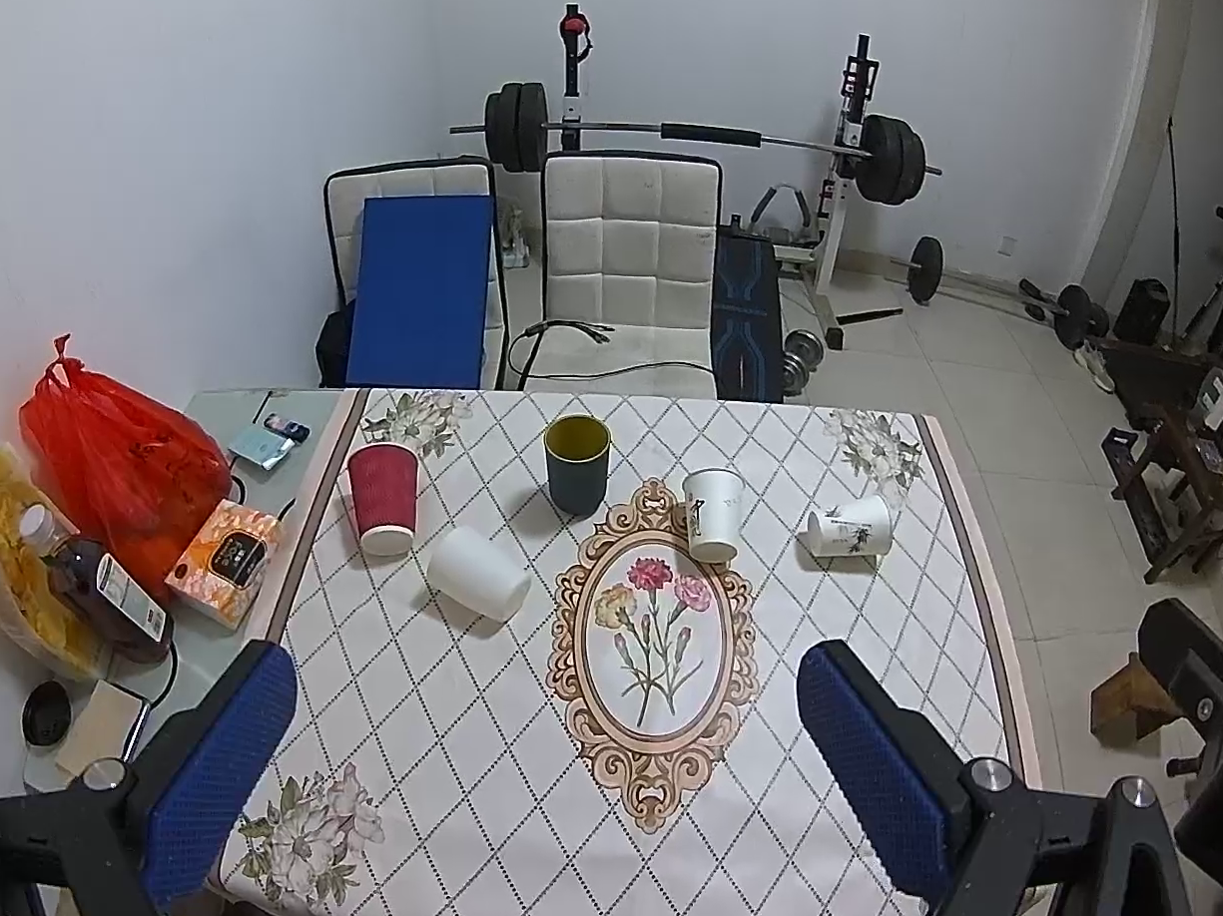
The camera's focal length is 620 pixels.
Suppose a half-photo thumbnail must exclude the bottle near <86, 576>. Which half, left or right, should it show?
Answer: right
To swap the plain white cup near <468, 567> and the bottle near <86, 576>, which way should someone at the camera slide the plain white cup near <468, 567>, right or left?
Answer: left
